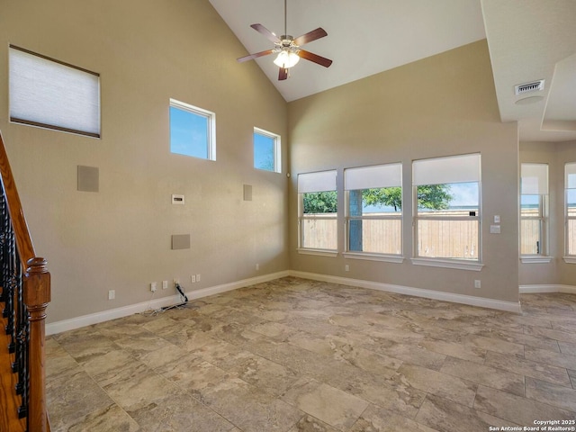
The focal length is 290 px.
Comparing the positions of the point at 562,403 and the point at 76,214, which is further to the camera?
the point at 76,214

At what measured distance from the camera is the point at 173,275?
4664 mm

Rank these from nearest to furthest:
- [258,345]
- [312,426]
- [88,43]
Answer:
[312,426], [258,345], [88,43]

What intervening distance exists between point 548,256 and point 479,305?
2289 millimetres

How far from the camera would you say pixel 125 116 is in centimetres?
409

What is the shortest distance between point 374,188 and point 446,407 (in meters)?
4.10

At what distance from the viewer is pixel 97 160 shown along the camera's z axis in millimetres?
3832

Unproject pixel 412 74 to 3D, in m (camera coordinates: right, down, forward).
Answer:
(2.25, -2.56, 5.16)

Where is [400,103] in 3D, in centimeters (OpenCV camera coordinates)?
(208, -208, 530)

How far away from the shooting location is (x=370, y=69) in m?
5.53

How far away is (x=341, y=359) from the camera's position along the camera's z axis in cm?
286

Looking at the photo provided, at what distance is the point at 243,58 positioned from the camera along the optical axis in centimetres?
411

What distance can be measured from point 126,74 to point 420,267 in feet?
18.5

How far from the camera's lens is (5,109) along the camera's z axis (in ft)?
10.3

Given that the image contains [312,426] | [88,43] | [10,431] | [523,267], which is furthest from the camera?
[523,267]

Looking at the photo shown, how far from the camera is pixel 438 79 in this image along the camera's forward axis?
16.1 ft

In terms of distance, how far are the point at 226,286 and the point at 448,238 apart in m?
4.09

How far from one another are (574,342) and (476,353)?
131cm

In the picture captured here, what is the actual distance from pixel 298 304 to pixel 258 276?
1.70 m

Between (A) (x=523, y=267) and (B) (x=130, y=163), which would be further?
(A) (x=523, y=267)

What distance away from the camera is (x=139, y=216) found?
4.27 metres

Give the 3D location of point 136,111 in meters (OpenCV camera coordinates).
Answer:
(-2.23, -1.54, 4.21)

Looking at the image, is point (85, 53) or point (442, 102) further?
point (442, 102)
